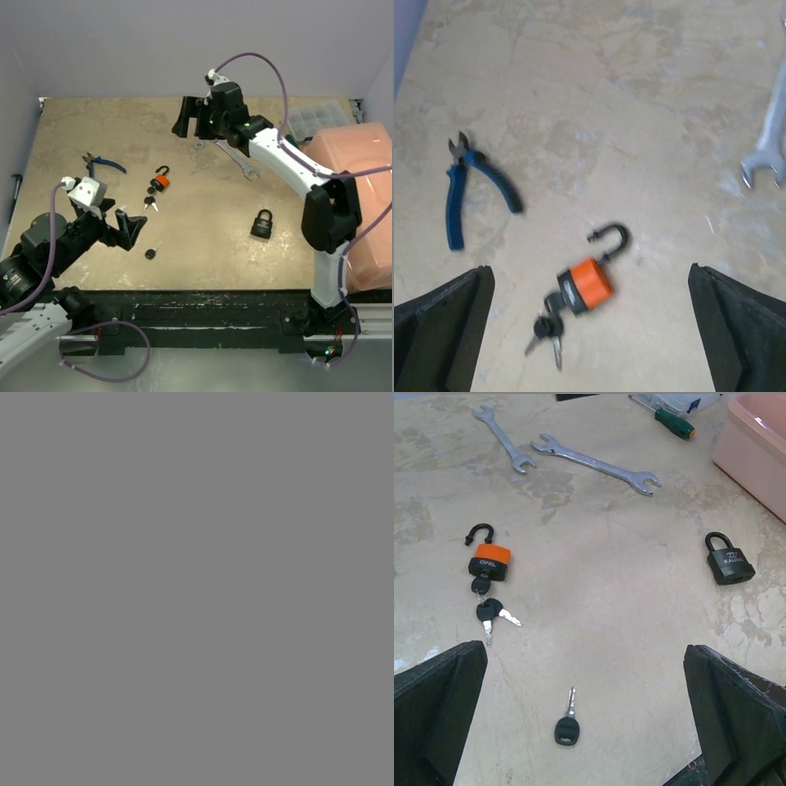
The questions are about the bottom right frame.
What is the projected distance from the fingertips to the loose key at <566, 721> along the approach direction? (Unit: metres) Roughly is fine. 0.07
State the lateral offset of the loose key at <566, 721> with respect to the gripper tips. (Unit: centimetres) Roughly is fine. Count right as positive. -3
